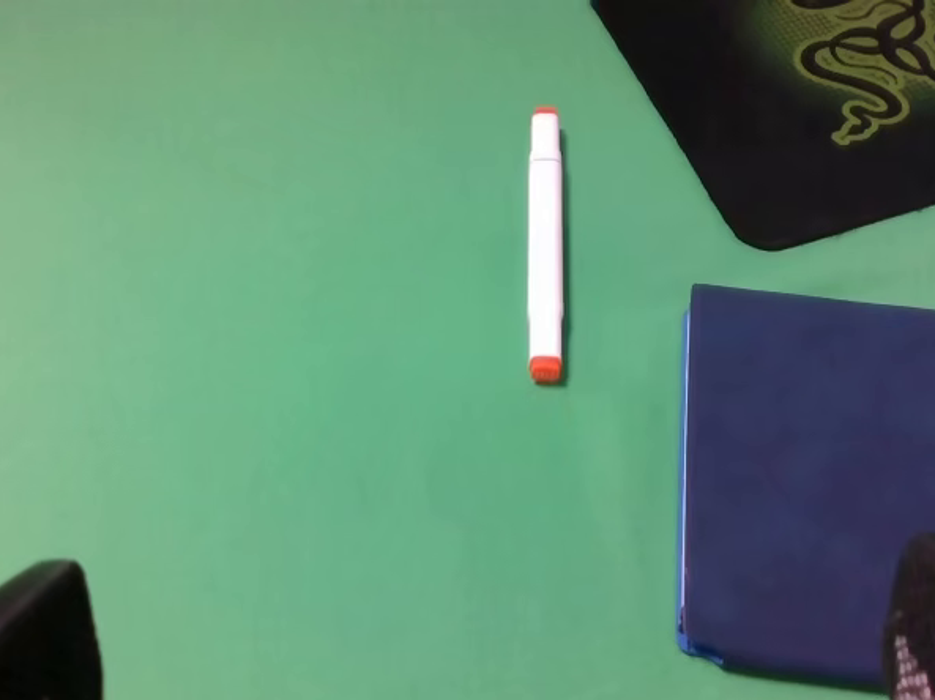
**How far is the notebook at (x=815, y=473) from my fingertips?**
roughly 28 centimetres

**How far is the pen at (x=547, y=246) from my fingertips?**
roughly 32 centimetres

